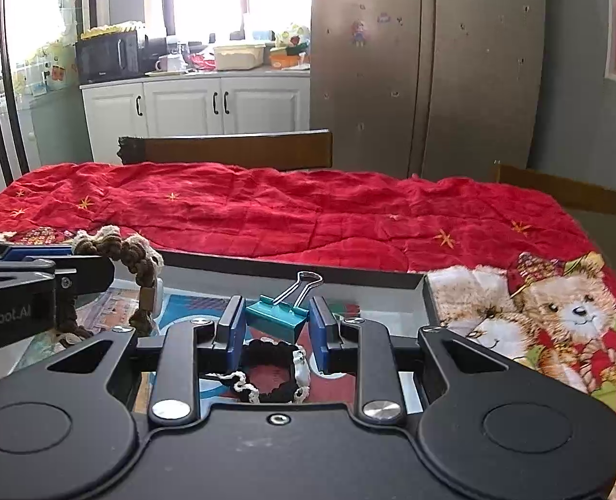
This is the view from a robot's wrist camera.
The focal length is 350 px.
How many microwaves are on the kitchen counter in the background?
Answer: Just one.
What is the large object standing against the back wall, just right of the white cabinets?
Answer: It is a large grey-brown double-door refrigerator or cupboard.
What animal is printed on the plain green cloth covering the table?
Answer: The cloth is not plain green; it is mostly red with gold stars, and it has teddy bears printed on it.
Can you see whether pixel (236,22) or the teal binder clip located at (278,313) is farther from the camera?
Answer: It would be pixel (236,22).
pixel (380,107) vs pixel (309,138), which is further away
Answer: Pixel (380,107), it's more distant.
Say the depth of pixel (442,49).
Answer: Pixel (442,49) sits about 107.3cm away.
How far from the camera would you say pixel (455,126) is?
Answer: The depth is 121.3cm.
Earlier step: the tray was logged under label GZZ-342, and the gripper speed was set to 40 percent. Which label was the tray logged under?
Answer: The tray was logged under label GZZ-342.
